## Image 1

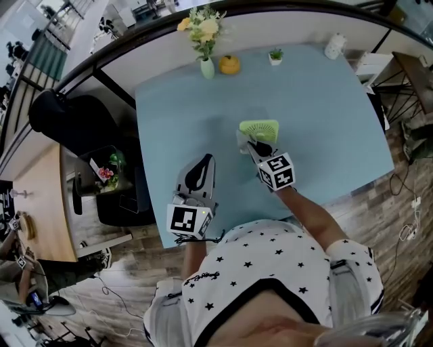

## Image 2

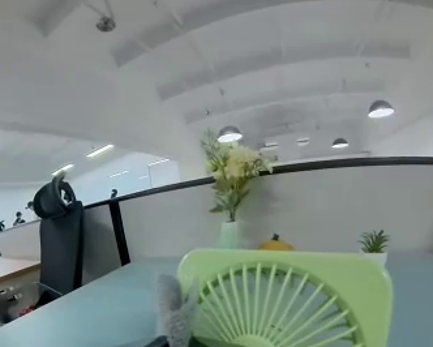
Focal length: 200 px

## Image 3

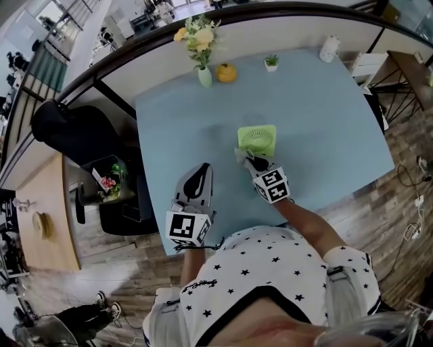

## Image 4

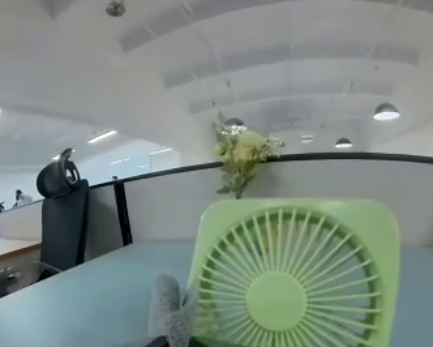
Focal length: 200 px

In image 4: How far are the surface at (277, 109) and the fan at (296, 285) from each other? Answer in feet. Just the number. 20.5
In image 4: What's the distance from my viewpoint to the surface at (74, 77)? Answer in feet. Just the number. 7.3
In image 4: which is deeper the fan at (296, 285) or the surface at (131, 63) surface at (131, 63)
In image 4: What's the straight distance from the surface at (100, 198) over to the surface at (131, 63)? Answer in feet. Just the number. 11.5
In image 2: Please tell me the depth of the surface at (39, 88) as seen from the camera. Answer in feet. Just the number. 6.0
